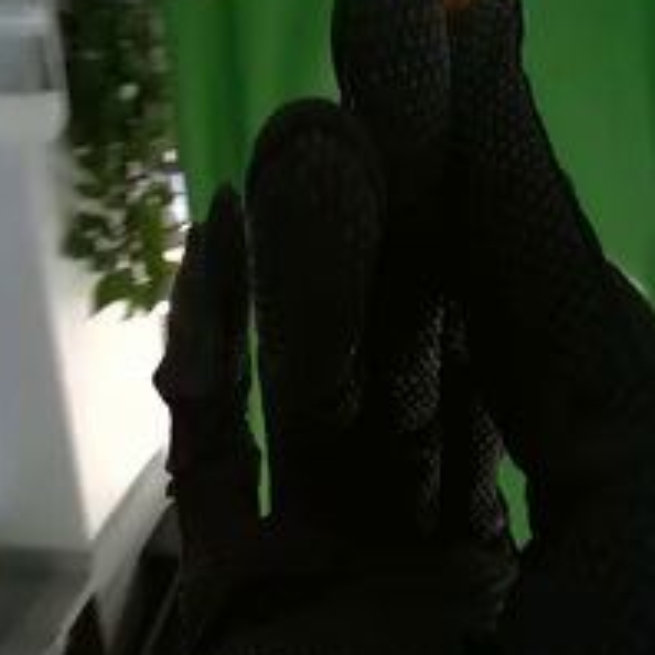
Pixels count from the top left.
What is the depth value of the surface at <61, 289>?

251cm

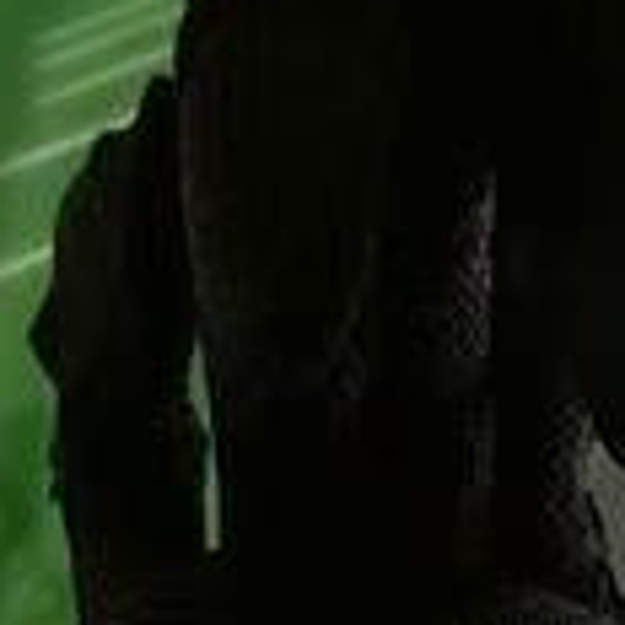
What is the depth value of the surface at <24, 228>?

119cm

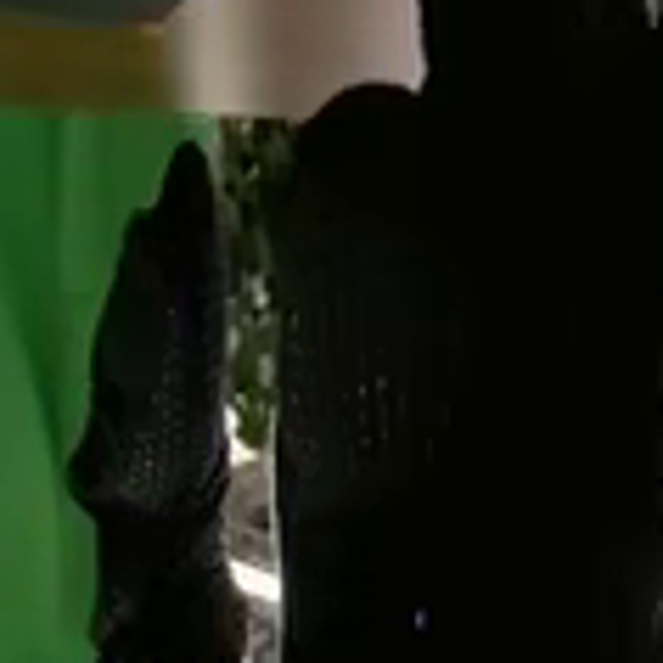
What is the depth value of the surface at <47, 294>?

120cm

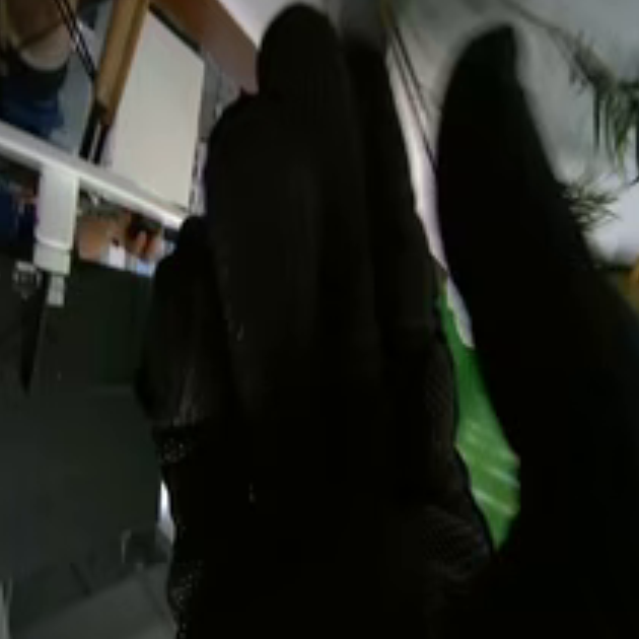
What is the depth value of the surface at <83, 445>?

72cm

